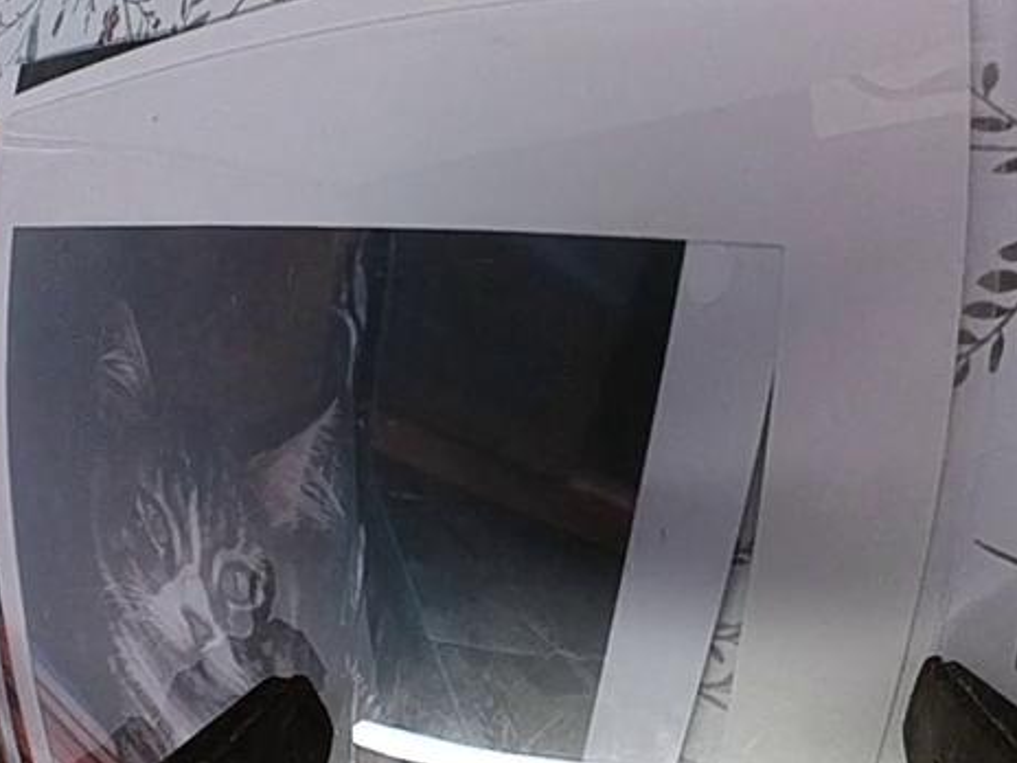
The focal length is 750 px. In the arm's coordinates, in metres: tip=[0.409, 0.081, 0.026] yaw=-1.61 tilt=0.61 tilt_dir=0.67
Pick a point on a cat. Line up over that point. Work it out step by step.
Cat: pixel (191, 518)
Going straight down, the gripper lands at: (659, 671)
Gap right in the picture ~ -0.117 m
Gap up in the picture ~ 0.012 m
Picture right, in the arm's axes = (cos(yaw), sin(yaw)) = (cos(-1.61), sin(-1.61)) = (-0.039, -0.999)
Picture up, in the arm's axes = (-sin(yaw), cos(yaw)) = (0.999, -0.039)
Move = gap right * picture right + gap up * picture up = -0.117 * (-0.039, -0.999) + 0.012 * (0.999, -0.039) = (0.017, 0.116) m
Target = tip + move = (0.409, 0.081) + (0.017, 0.116) = (0.426, 0.197) m
Length of the move = sqrt(0.017**2 + 0.116**2) = 0.117 m
Lined up before the move (within 0.02 m)? 0.117 >= 0.02, so no
